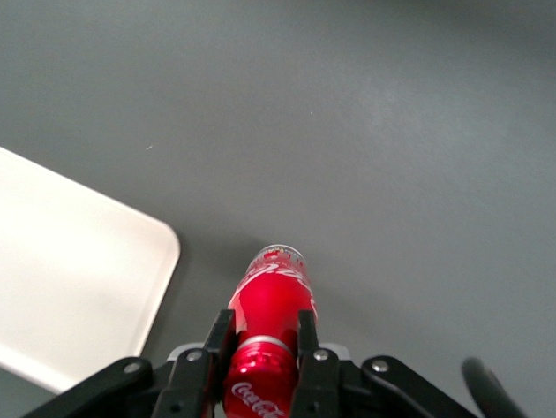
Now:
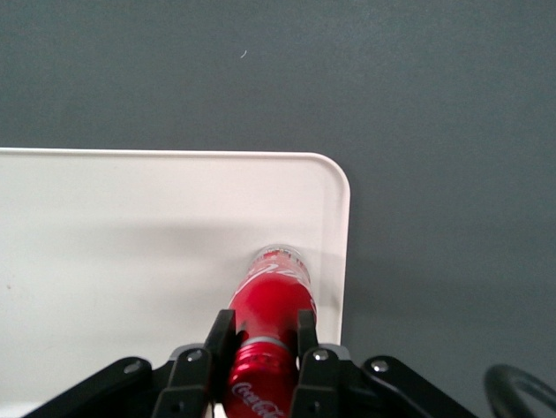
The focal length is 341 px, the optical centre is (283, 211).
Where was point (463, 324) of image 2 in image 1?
hidden
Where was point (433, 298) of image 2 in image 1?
hidden
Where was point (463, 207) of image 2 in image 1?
hidden
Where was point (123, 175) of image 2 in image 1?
[45, 192]
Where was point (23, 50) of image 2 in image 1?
[21, 96]
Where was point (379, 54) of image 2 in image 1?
[226, 189]
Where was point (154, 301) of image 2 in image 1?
[28, 280]
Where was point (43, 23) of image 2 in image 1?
[39, 87]
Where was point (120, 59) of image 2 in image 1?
[74, 125]
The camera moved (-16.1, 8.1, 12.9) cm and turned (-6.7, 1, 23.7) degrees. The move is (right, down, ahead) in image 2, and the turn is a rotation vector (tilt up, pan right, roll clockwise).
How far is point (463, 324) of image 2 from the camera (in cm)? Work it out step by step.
In image 1: hidden, so can't triangulate
Depth by eye ≈ 31.6 cm
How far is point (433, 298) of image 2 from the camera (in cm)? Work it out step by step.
In image 1: hidden, so can't triangulate
Depth by eye ≈ 31.0 cm
